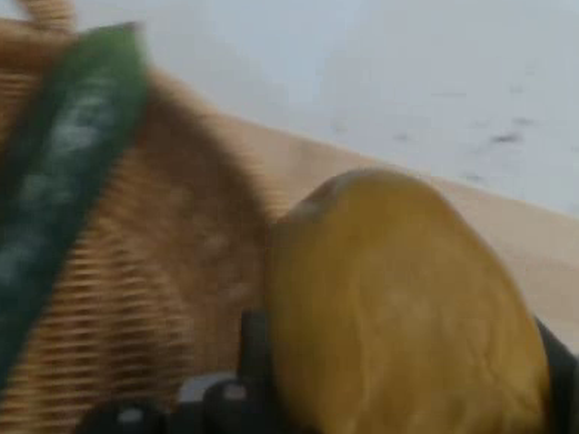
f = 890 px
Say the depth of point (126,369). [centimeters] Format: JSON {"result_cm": 34.9}
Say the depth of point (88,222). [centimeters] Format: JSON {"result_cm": 29.8}
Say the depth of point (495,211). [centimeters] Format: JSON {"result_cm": 38.2}
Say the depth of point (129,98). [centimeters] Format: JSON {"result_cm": 29.7}
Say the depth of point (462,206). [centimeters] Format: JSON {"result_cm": 38.1}
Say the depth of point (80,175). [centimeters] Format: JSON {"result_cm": 28.7}
